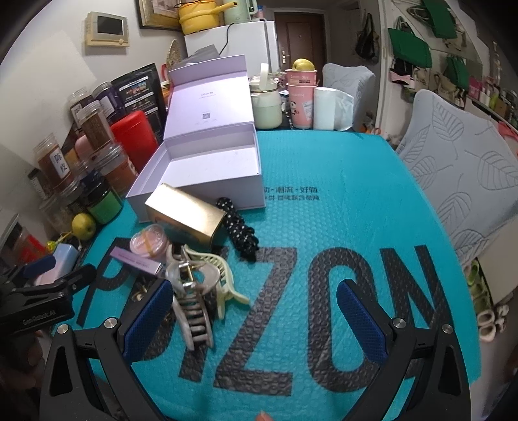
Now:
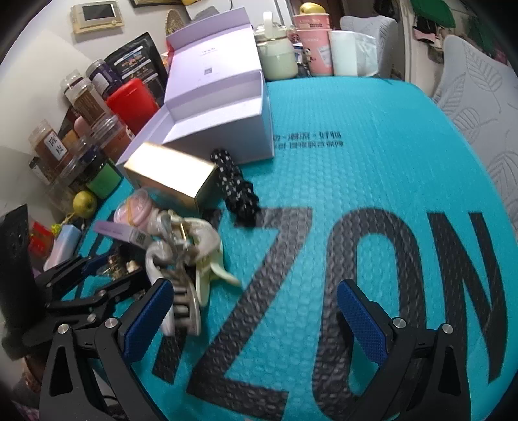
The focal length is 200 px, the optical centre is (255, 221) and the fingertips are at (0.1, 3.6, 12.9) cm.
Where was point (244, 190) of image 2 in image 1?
[249, 234]
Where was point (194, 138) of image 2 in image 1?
[202, 186]
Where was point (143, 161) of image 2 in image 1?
[163, 201]
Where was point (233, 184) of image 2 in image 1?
[239, 228]
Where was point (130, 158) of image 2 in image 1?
[149, 196]
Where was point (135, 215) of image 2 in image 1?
[154, 247]
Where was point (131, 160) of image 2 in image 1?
[151, 198]
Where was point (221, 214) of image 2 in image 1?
[228, 251]
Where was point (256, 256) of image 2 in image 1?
[258, 282]
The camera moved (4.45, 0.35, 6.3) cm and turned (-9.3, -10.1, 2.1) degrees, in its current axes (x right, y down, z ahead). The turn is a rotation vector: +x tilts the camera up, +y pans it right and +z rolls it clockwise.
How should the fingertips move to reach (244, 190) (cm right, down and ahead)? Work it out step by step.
In image 1: (249, 234)
Lens distortion: small
With the camera's turn undone = (249, 234) rotated by (9.3, 10.1, -2.1) degrees = (284, 201)
Parallax in x = 284 - 244 = 40 px
Pixels from centre = 284 - 255 = 29 px
Depth = (focal length * move right - pixels from centre * move ahead) / parallax = (200 * 4.45 - 29 * 6.3) / 40 = (890 - 182.7) / 40 = 707.3 / 40 = 17.7 cm
Right of the camera = (x - centre x) * depth / focal length = (244 - 255) * 17.7 / 200 = -1.0 cm
Down from the camera = (y - centre y) * depth / focal length = (190 - 221) * 17.7 / 200 = -2.7 cm
Offset = (right, down, depth) - fingertips = (-1.0, -2.7, 17.7) - (0.1, 3.6, 12.9) = (-1.1, -6.3, 4.8) cm
Between the fingers? no
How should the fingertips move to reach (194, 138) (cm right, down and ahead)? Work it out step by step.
In image 1: (202, 186)
Lens distortion: too large to triangulate
Depth by eye ≈ 20.5 cm
Right of the camera ≈ -6.9 cm
Down from the camera ≈ -9.4 cm
Offset = (right, down, depth) - fingertips = (-6.9, -9.4, 20.5) - (0.1, 3.6, 12.9) = (-7.0, -13.0, 7.6) cm
Between the fingers? no
